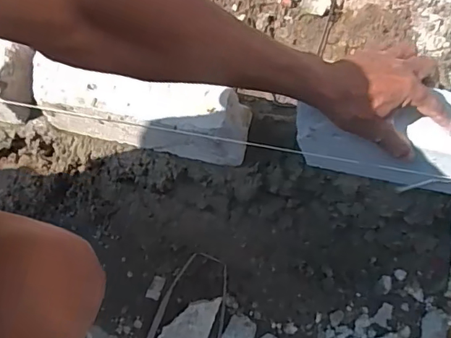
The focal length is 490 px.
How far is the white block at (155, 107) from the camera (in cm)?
59.4
